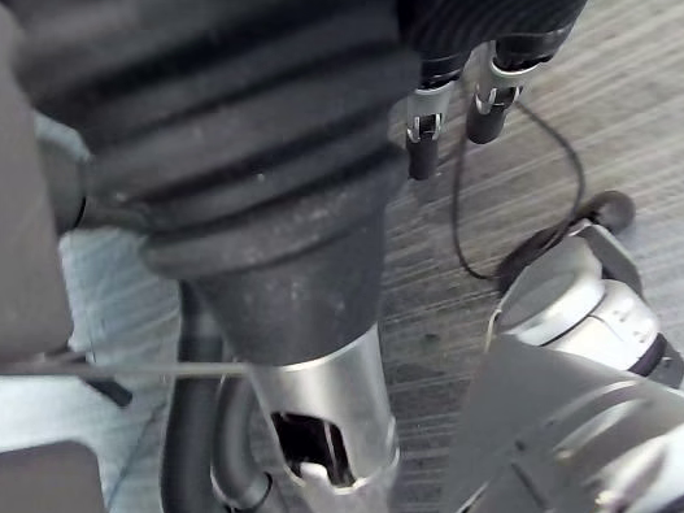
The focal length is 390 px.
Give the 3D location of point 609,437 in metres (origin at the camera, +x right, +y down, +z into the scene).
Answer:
(0.081, 0.055, 0.122)

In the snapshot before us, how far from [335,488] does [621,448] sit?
0.093m

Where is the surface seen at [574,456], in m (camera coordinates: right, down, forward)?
(0.073, 0.063, 0.125)

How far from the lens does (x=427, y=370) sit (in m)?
0.622

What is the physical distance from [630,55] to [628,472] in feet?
2.062

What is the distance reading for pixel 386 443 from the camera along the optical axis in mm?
74

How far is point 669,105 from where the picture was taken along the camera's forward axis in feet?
1.762

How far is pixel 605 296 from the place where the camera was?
0.906ft

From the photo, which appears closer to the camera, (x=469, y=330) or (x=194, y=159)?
(x=194, y=159)

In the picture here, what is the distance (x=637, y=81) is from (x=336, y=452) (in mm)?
674

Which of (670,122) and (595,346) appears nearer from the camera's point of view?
(595,346)

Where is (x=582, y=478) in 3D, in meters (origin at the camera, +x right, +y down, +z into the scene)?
(0.071, 0.066, 0.118)

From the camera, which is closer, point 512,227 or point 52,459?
point 52,459

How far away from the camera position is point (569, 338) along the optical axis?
0.865 ft

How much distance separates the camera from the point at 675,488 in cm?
10.4

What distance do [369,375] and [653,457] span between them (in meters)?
0.101

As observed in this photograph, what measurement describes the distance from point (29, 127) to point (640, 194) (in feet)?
2.142

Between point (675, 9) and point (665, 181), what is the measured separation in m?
0.223

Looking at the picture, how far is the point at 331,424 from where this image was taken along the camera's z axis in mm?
61

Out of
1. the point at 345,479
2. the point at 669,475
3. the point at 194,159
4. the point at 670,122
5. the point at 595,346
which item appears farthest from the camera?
the point at 670,122

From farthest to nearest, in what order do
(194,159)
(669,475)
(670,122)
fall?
(670,122) > (669,475) > (194,159)

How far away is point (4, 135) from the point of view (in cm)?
7.1

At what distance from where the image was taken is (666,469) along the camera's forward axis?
10.7 centimetres
